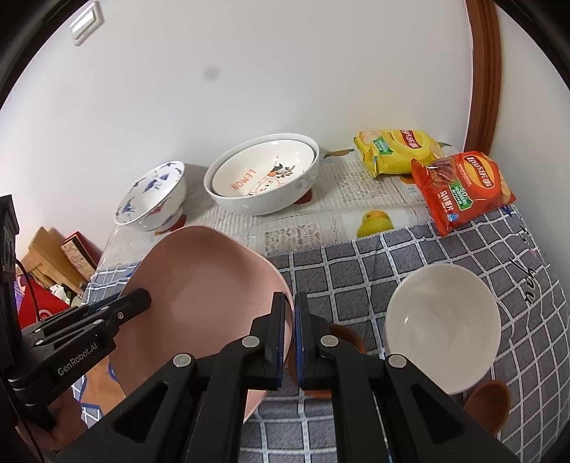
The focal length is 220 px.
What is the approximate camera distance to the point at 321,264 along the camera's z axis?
0.269 metres

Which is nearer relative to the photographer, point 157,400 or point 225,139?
point 157,400

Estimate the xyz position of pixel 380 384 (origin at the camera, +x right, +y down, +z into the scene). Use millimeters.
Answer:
(32, 51, 62)

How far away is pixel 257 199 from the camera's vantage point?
28.4cm

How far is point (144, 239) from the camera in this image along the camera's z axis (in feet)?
1.280

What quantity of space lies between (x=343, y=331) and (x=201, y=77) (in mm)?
454

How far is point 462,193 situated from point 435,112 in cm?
27.9

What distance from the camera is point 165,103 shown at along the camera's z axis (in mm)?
320

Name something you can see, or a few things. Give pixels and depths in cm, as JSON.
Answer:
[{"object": "white bowl", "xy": [441, 324], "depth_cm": 17.3}, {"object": "plate", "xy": [206, 296], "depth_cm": 15.9}, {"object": "grey checked cloth", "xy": [374, 263], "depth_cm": 25.1}]

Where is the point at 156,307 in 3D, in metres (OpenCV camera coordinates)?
(-0.114, 0.055, 0.156)

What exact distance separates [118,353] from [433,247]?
357 mm

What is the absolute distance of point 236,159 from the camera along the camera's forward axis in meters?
0.394

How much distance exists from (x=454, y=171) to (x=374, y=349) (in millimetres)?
265

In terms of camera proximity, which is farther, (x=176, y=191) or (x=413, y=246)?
(x=176, y=191)

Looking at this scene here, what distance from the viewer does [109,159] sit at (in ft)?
1.233

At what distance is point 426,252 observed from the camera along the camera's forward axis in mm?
239

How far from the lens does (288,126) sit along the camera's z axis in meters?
0.393

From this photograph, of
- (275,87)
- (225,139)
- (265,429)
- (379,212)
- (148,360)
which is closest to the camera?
(148,360)
